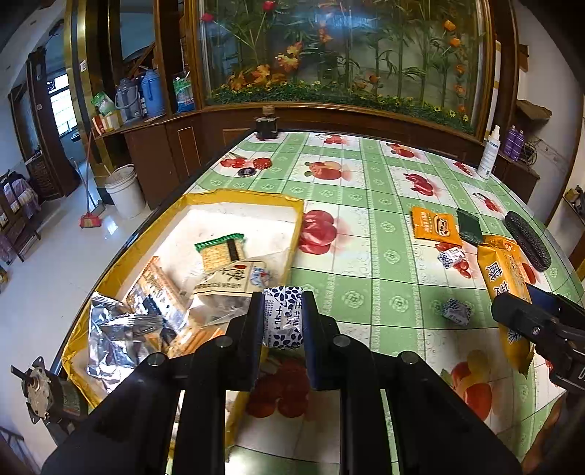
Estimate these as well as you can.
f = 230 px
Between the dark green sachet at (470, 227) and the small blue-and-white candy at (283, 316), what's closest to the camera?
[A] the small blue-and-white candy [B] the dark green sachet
[A] the small blue-and-white candy
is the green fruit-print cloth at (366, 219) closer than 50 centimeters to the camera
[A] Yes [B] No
[A] Yes
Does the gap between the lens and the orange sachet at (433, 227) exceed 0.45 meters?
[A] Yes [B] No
[B] No
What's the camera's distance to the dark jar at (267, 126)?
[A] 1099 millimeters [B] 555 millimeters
[B] 555 millimeters
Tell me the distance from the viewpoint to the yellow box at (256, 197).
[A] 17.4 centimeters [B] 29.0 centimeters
[B] 29.0 centimeters
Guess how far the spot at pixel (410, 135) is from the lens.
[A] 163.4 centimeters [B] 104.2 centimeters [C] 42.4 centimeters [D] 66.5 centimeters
[B] 104.2 centimeters
